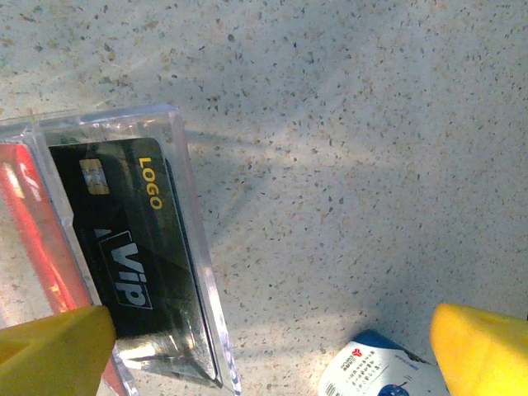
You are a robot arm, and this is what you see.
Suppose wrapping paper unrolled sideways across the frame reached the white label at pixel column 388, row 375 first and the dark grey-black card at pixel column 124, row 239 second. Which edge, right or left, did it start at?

right

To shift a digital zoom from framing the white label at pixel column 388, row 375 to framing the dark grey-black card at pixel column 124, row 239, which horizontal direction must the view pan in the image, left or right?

left

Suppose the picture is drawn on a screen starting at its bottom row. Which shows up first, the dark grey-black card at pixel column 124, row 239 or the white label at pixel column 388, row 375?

the white label

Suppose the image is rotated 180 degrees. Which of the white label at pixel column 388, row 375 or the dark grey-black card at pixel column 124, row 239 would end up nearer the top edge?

the white label

